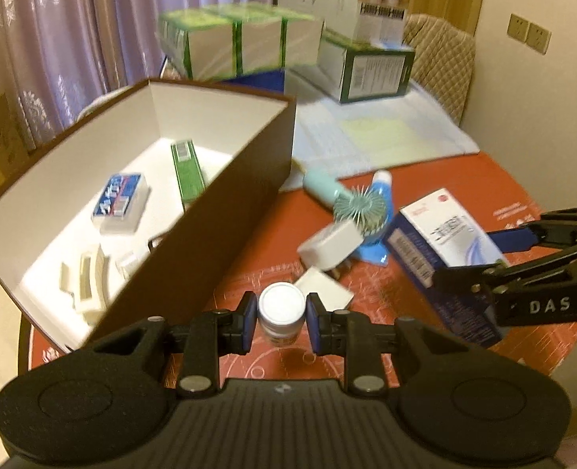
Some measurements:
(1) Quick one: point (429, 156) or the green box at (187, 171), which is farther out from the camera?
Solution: point (429, 156)
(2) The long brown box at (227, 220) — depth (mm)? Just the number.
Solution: 262
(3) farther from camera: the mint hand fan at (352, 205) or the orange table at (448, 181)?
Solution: orange table
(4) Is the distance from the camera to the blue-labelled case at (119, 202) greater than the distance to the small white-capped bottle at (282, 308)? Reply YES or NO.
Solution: YES.
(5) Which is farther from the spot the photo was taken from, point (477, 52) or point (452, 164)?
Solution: point (477, 52)
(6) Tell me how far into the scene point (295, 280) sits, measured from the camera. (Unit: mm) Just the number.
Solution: 303
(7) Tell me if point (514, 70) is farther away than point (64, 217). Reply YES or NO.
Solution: YES.
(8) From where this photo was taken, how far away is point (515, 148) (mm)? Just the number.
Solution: 769
